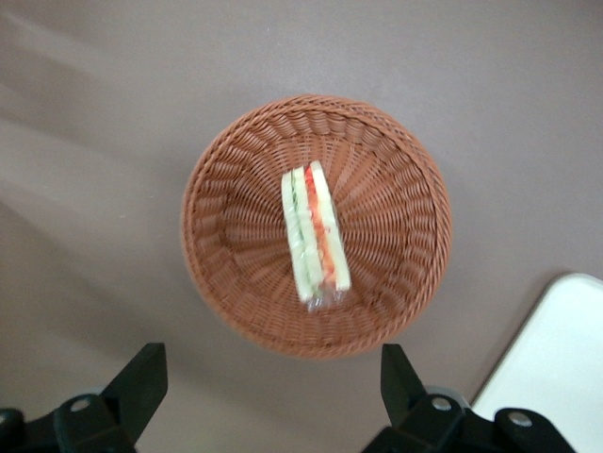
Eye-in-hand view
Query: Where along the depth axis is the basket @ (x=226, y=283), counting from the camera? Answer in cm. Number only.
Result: 44.1
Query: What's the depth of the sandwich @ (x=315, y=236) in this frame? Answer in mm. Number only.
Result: 362
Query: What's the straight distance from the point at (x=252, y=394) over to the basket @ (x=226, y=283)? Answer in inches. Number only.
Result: 7.0
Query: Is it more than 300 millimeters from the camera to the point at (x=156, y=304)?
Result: Yes
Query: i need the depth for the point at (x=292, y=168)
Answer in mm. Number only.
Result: 423
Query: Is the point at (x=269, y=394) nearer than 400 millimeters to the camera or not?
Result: No
